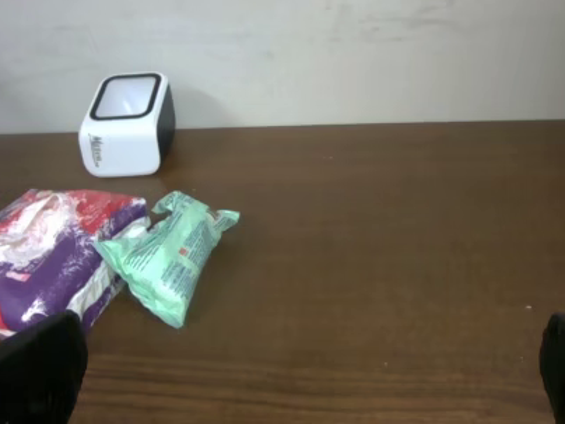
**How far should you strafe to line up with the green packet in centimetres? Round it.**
left 11

